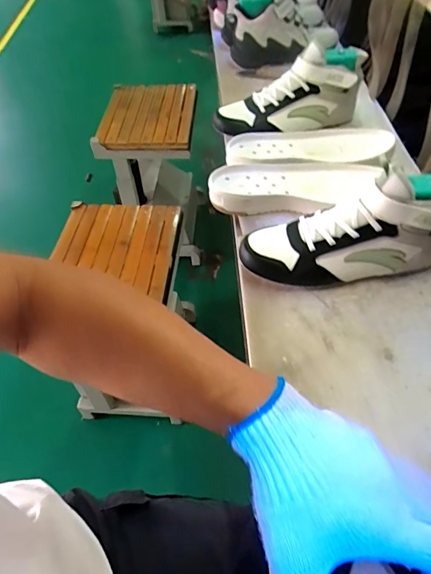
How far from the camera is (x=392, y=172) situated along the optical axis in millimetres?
459

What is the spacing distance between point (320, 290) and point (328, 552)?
0.34 m

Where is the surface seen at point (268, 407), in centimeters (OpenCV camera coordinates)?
(3.5, 7.9, 27.4)

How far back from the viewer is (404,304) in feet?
1.72

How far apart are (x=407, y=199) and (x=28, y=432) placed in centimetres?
119.2

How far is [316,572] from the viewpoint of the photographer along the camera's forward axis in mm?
251

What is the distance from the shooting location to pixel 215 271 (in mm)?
1587

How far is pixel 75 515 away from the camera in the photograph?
0.47 m

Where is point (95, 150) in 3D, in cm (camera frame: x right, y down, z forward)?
(-36.5, -41.6, 128.5)

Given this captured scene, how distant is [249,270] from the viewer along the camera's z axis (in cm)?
55.9

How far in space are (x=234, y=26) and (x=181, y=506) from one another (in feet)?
3.10

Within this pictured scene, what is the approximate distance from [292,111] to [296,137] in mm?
58

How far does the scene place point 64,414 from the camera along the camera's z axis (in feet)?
4.07

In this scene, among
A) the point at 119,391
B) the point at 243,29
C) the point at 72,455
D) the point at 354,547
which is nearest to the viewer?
the point at 354,547

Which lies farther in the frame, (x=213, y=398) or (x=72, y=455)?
(x=72, y=455)

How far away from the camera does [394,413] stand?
1.443 feet

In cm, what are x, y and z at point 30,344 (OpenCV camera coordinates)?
(-14.9, 4.7, 34.1)

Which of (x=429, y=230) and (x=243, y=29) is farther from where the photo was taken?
(x=243, y=29)

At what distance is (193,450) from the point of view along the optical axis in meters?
1.14

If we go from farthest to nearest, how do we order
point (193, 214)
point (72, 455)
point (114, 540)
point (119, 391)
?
point (193, 214) > point (72, 455) > point (114, 540) > point (119, 391)

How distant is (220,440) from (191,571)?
0.66m

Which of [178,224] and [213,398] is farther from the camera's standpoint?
[178,224]
